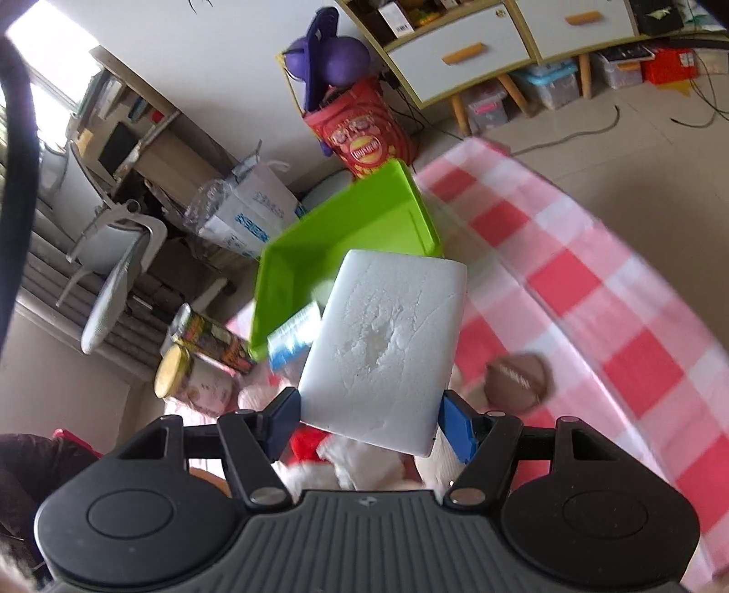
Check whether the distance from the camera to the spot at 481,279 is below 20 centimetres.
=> no
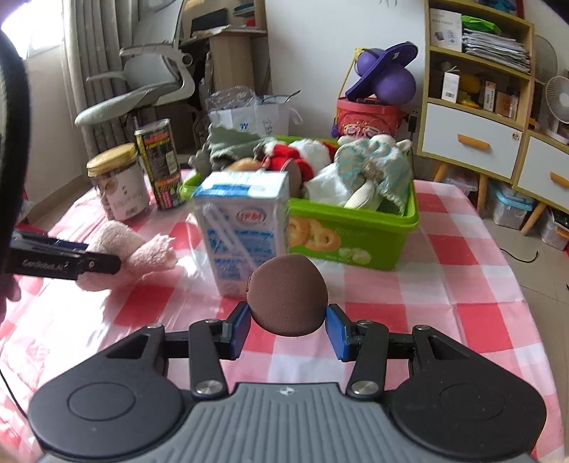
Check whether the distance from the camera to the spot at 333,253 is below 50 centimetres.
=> yes
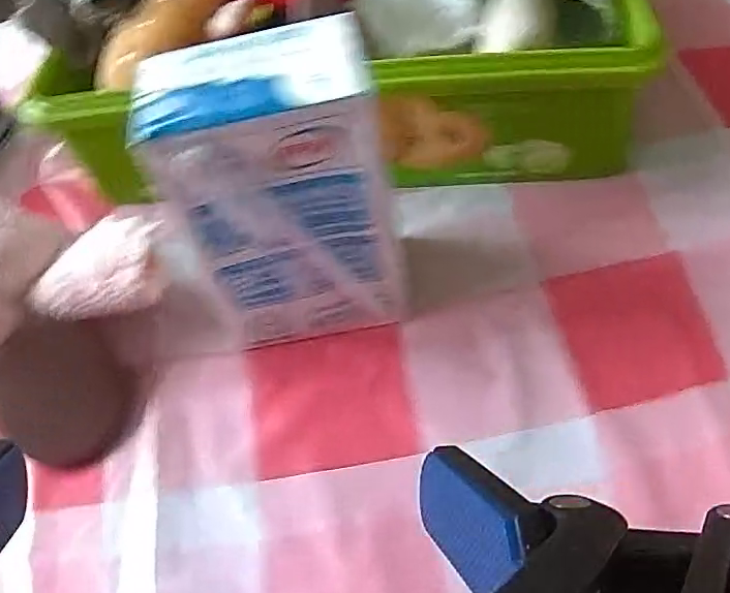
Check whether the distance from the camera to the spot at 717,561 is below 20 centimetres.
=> yes
